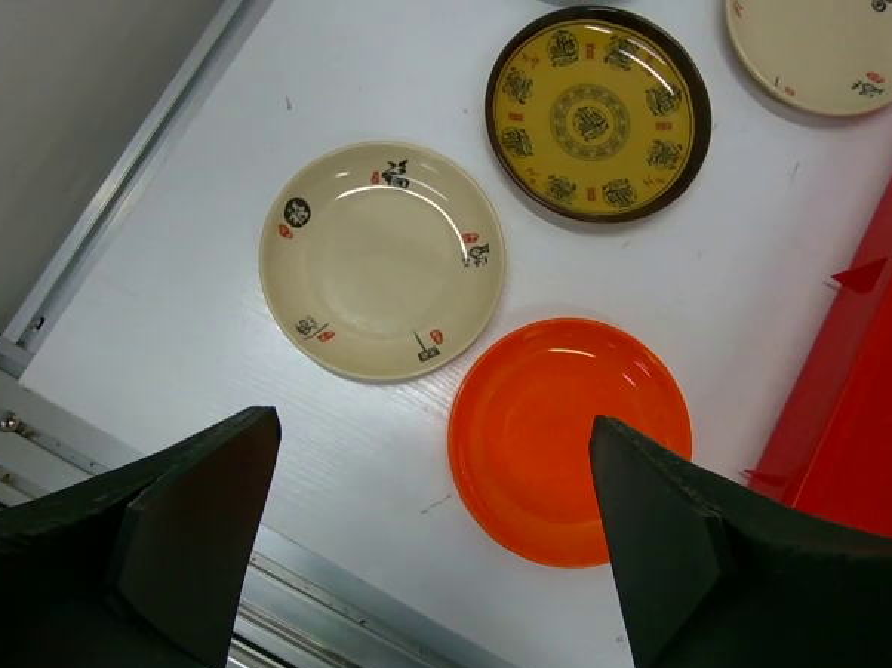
Do you know how far the fingertips are from the cream plate seen at [380, 259] (millimeters)? Just the number.

239

What is the remaining forward travel for the fingers to reach the metal rail seen at [335, 615] (millimeters)? Just the number.

22

With respect to the TCP, which is closer, the brown-and-gold plate seen at [597, 113] or the orange plate seen at [569, 440]?

orange plate

Give the horizontal offset in the image from the fingertips to the metal rail seen at [335, 615]. Measure in millimeters.

left by 66

